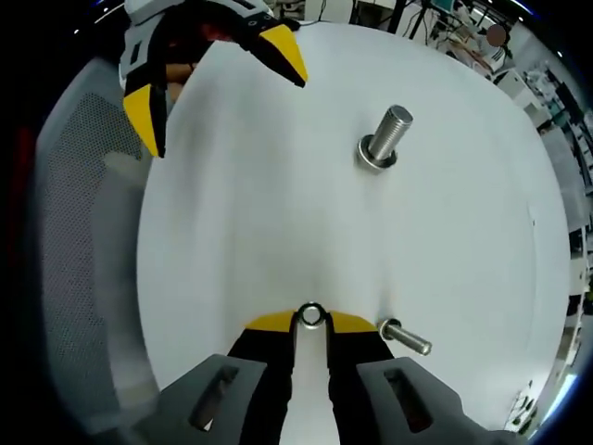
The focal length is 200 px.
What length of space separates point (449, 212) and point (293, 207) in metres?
0.16

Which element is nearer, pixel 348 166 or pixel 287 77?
pixel 287 77

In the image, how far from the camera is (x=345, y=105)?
0.18 m

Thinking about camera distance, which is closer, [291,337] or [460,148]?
[291,337]

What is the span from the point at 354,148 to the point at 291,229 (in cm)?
9.6

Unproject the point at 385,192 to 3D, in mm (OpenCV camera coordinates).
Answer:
(73, -31, 162)

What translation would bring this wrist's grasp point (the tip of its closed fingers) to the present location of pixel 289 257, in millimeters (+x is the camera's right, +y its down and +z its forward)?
(-14, -39, 23)

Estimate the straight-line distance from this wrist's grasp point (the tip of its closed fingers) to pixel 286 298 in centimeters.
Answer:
2.5

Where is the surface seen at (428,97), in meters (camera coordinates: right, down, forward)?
(0.184, -0.191, 0.198)

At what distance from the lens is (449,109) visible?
7.74 inches

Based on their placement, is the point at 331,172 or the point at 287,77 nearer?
the point at 287,77

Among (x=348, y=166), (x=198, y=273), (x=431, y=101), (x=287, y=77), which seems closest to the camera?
(x=287, y=77)

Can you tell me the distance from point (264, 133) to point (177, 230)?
0.12m

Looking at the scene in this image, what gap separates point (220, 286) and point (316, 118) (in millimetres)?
180

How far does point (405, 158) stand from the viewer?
0.17 meters

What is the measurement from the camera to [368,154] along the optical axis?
0.500 ft

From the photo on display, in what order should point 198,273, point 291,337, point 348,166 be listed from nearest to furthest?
point 291,337, point 198,273, point 348,166

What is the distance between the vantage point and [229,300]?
0.14 metres

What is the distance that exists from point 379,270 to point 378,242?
2.3 cm

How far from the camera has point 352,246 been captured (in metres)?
0.15

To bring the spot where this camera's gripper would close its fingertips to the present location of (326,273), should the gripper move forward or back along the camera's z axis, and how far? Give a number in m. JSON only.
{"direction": "forward", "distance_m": 0.021}

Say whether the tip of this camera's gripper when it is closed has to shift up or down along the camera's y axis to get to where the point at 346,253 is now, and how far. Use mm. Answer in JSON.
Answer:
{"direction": "up", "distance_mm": 41}

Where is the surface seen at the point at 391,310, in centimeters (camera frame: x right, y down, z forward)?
(7.3, 6.8, 14.1)

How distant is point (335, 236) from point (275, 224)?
48 millimetres

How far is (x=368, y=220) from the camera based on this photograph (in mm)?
156

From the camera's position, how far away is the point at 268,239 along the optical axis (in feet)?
0.50

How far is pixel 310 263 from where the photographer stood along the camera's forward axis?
148 mm
